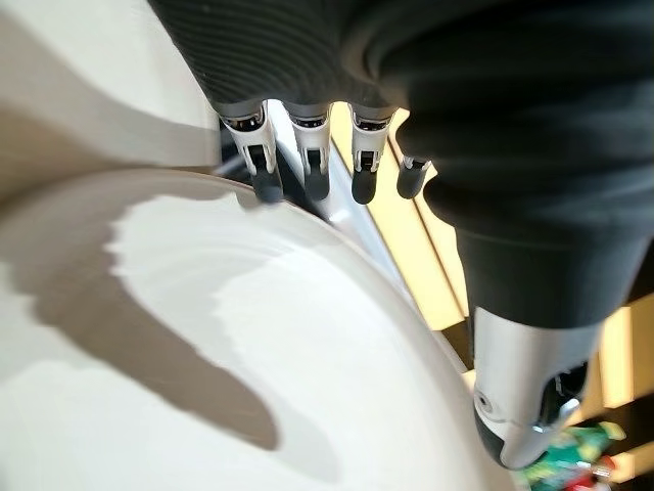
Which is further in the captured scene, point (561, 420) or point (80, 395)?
point (80, 395)

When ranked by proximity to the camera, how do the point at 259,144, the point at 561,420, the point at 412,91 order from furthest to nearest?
the point at 259,144, the point at 561,420, the point at 412,91

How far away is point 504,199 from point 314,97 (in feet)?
0.199

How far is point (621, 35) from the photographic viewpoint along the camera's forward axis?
40mm

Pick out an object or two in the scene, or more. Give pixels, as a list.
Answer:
- plate [308, 389]

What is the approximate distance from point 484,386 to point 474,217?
50 millimetres

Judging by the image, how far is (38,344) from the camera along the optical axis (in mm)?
158

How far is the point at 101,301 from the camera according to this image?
17.4cm

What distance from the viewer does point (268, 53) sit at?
75 mm

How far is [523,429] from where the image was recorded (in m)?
0.086

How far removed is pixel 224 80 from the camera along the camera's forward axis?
0.088 metres

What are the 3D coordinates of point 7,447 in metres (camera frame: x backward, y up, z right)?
(-0.142, -0.083, -0.148)

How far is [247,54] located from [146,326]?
0.501ft

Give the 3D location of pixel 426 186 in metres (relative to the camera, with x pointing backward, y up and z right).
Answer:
(-0.073, 0.018, 0.021)

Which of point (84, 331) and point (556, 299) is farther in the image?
point (84, 331)

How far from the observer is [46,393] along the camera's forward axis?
0.504 ft

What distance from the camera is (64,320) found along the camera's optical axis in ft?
0.546

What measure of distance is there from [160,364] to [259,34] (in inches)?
6.50
